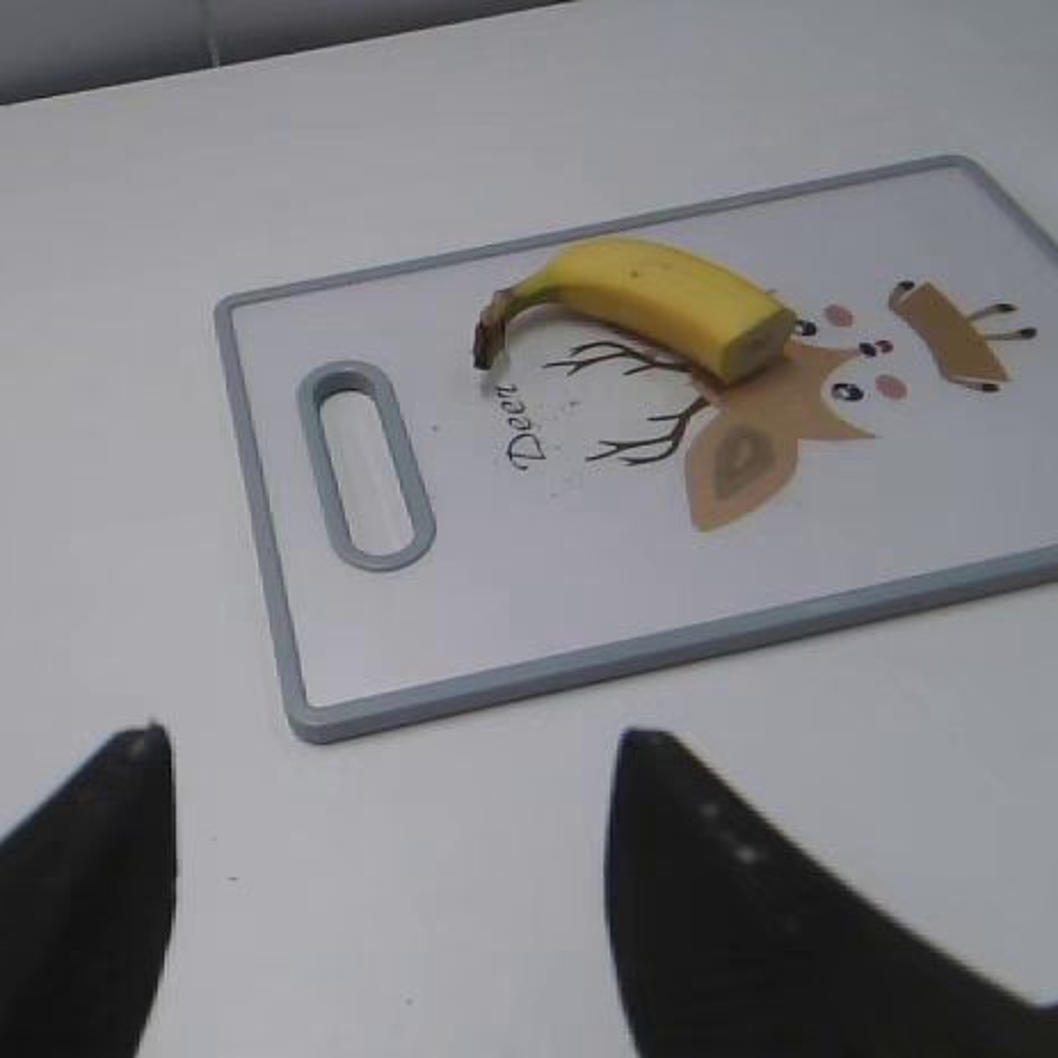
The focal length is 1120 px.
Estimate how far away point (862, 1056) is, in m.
0.065
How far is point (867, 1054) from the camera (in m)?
0.065
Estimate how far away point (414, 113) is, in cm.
60.4
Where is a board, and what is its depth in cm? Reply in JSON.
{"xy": [563, 549], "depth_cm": 40.9}
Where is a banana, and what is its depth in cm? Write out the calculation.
Position in the image: (654, 291)
Edge pixels: (493, 299), (794, 319)
Apparent size = √((794 - 493)² + (319 - 299)²) = 302 px
True size ≈ 11.8 cm
Depth = focal length · true size / apparent size = 1120 · 11.8 / 302 = 43.8 cm
